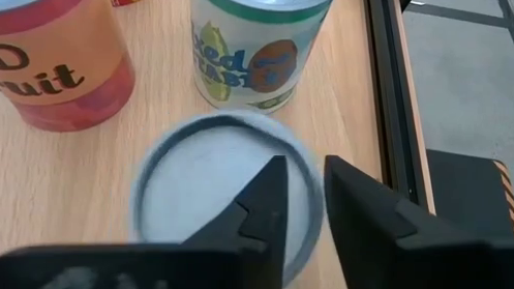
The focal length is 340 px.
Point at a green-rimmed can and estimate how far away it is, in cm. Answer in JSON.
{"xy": [255, 16], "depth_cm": 11.9}
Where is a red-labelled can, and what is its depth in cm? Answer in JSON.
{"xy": [39, 46], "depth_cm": 11.6}
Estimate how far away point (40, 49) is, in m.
0.117
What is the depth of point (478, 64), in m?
1.407
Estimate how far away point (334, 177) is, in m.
0.092
